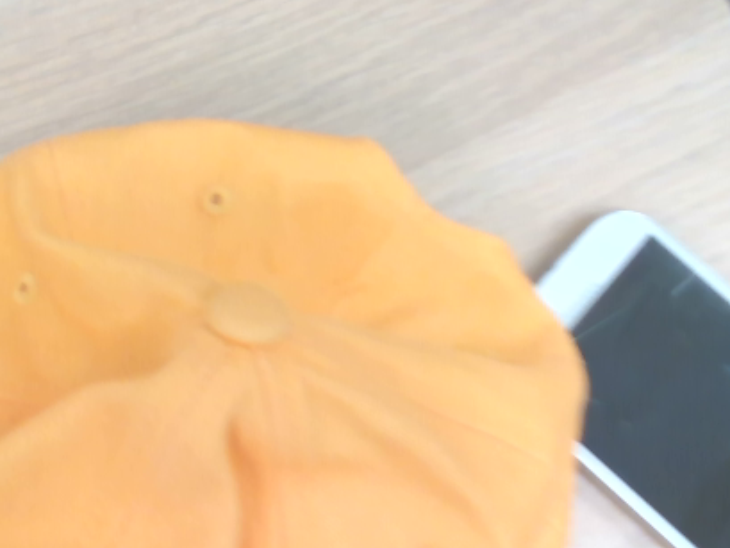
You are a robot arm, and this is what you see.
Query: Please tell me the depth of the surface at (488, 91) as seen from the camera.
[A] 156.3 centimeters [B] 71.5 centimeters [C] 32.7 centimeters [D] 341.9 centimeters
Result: [C]
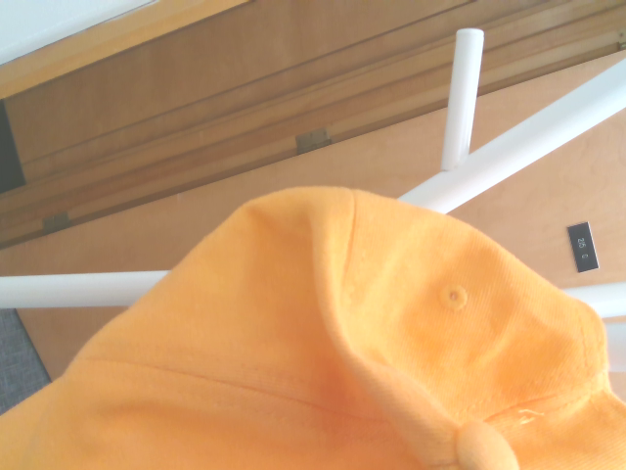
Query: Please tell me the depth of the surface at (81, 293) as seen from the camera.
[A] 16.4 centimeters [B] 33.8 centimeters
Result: [B]
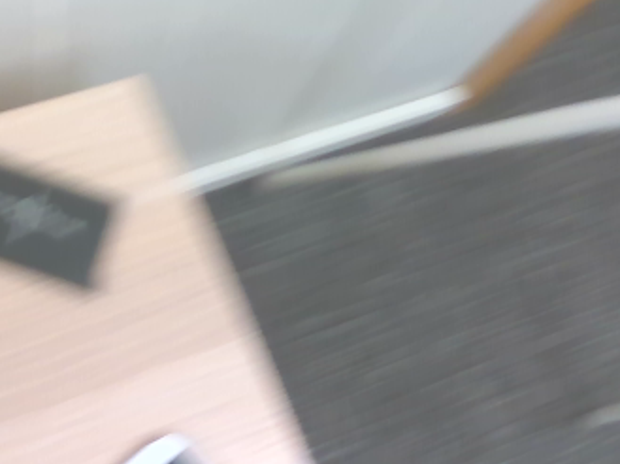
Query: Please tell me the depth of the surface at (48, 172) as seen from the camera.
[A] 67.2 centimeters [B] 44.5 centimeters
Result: [A]
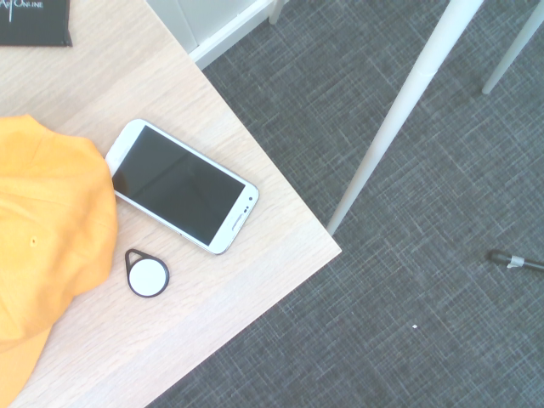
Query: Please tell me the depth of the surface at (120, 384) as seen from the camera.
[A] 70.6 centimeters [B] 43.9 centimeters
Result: [B]
